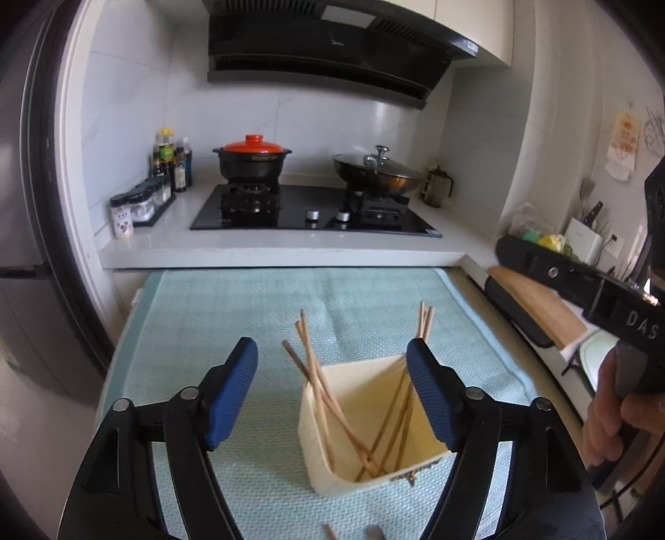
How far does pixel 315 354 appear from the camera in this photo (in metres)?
0.41

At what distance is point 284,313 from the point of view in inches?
18.73

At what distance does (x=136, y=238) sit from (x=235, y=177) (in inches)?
13.24

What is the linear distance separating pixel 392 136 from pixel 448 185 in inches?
13.13

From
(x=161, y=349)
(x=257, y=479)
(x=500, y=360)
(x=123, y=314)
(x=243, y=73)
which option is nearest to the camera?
(x=257, y=479)

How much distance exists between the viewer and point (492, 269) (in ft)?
1.99

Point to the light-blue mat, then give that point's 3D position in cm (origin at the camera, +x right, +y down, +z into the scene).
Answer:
(233, 316), at (-17.9, 7.7, 44.8)

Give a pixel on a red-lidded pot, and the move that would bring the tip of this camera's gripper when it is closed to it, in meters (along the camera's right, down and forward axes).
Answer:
[252,160], offset (-0.220, -0.356, 0.518)

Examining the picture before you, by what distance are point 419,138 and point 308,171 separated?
55.2cm

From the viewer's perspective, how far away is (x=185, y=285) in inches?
19.23

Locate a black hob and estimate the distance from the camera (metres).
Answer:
(312, 212), 0.683 metres

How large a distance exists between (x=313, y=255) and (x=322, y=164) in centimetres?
60.9

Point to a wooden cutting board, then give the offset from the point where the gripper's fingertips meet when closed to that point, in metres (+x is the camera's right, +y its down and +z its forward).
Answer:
(540, 303), offset (0.539, 0.039, 0.361)

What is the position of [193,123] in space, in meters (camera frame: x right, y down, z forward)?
(-0.541, -0.598, 0.783)

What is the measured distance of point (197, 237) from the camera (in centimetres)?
55.5

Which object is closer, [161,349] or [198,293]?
[161,349]

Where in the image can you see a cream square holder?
(374, 432)

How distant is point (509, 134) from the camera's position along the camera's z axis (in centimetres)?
66.1

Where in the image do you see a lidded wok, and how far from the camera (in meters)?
(376,170), 0.691 meters

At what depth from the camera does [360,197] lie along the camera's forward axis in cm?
81.8

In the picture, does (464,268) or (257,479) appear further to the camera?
(464,268)

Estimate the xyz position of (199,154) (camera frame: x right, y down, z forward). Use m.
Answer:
(-0.530, -0.487, 0.862)

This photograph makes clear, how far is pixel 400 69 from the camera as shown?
707mm
